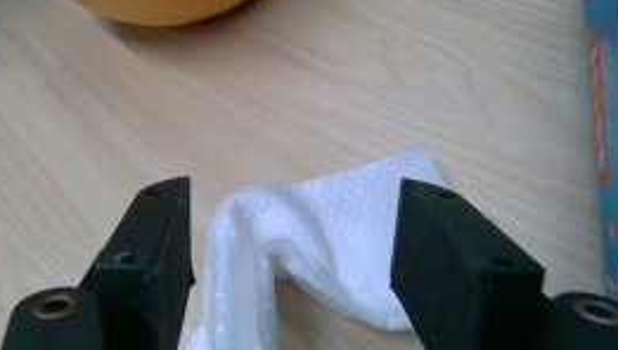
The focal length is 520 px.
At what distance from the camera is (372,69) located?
0.734ft

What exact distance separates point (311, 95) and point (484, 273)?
15.8 centimetres

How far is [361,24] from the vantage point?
24.3cm

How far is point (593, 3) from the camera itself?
18.7 centimetres

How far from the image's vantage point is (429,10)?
0.24 meters

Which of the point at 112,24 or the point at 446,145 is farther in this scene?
the point at 112,24

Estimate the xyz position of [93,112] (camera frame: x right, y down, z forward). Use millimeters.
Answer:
(-108, -31, 246)

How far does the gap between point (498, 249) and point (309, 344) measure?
93 millimetres

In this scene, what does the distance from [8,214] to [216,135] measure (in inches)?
3.97

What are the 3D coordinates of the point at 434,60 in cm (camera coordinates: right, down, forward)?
(5.0, -4.7, 21.9)

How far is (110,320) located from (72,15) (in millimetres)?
294

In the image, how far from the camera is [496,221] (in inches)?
6.72

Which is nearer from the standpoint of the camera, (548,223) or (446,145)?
(548,223)

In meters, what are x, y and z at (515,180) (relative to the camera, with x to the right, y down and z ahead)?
(0.067, 0.002, 0.178)

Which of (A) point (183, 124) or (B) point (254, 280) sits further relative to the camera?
(A) point (183, 124)

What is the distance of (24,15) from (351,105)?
0.25 meters

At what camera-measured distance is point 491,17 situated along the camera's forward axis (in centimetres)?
22.7

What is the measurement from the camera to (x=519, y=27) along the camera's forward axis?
0.22m

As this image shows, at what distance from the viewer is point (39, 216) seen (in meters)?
0.21

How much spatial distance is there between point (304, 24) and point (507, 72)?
9.6 cm

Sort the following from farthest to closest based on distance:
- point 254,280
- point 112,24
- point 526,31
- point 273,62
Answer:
point 112,24
point 273,62
point 526,31
point 254,280

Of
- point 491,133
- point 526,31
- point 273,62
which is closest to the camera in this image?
point 491,133

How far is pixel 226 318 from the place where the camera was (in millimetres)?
141
